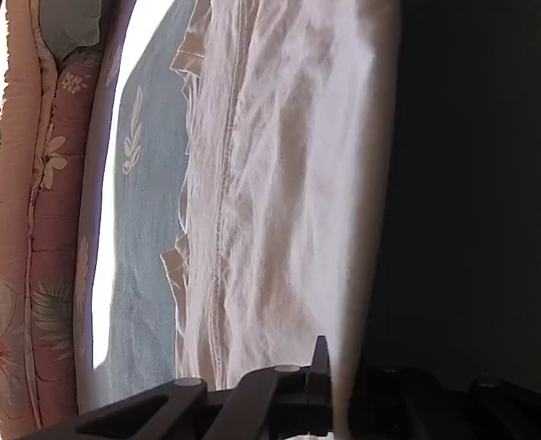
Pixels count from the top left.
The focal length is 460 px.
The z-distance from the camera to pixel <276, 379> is 4.0 inches.
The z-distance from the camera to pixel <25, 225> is 35.6 inches.
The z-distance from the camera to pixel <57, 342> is 35.3 inches.
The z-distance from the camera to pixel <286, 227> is 7.4 inches.
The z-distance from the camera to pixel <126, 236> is 20.8 inches.
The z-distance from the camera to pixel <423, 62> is 6.0 inches.
